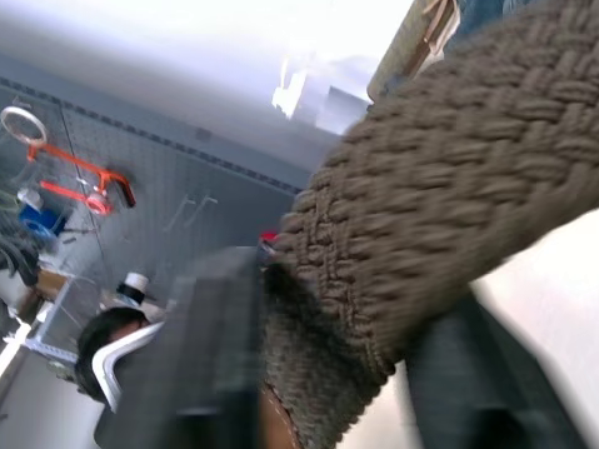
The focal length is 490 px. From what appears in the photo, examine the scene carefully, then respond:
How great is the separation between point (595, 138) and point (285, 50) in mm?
870

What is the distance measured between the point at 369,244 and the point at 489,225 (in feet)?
0.055

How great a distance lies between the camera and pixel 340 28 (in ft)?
2.674

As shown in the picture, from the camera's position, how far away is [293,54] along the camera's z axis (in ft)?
2.893

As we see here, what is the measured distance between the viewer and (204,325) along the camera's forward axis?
6.6 cm

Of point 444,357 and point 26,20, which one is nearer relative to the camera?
point 444,357

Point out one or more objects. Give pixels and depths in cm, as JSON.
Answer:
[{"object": "strap", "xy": [484, 166], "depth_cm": 6.6}]

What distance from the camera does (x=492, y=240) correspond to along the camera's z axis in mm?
66

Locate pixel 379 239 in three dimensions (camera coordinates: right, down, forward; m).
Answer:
(0.012, 0.002, 0.071)

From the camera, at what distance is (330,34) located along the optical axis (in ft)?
2.723

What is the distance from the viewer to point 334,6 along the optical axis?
78.4cm

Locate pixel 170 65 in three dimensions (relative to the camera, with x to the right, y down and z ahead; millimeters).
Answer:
(-248, -306, 947)

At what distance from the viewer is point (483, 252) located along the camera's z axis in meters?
0.066

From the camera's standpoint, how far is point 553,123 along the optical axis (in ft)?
0.213

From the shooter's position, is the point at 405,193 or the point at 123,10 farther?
the point at 123,10

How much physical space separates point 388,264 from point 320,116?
2.664 feet

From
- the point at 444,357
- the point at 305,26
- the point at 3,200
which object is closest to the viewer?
the point at 444,357
